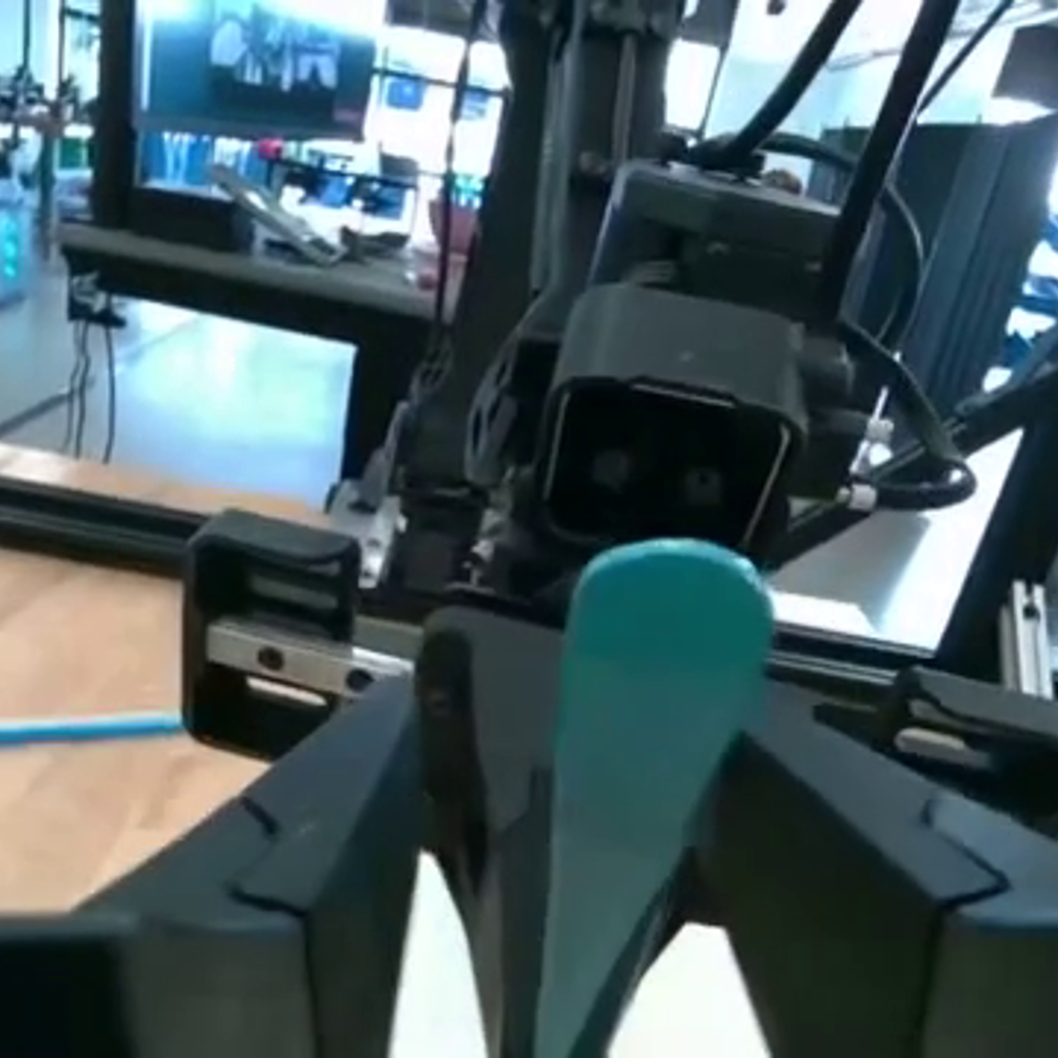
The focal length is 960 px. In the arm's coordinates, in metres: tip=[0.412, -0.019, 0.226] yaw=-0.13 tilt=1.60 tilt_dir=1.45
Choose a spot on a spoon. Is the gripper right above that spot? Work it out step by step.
Spoon: pixel (662, 636)
Where the gripper would land: below the image
Offset right in the image ≈ 0.006 m
Offset up in the image ≈ -0.019 m (as if seen from straight overhead; perspective puts the point's pixel above the landing spot)
Image right, in the arm's axes = (cos(yaw), sin(yaw)) = (cos(-0.13), sin(-0.13)) = (0.992, -0.130)
Image up, in the arm's axes = (-sin(yaw), cos(yaw)) = (0.130, 0.992)
Move = offset right · image right + offset up · image up = 0.006 · (0.992, -0.130) + (-0.019) · (0.130, 0.992) = (0.003, -0.020) m
Target = tip + move = (0.412, -0.019) + (0.003, -0.020) = (0.415, -0.039) m
Length of the move = √(0.003² + (-0.020)²) = 0.02022 m
Lined up (within 0.02 m)? 0.02022 ≥ 0.02, so no
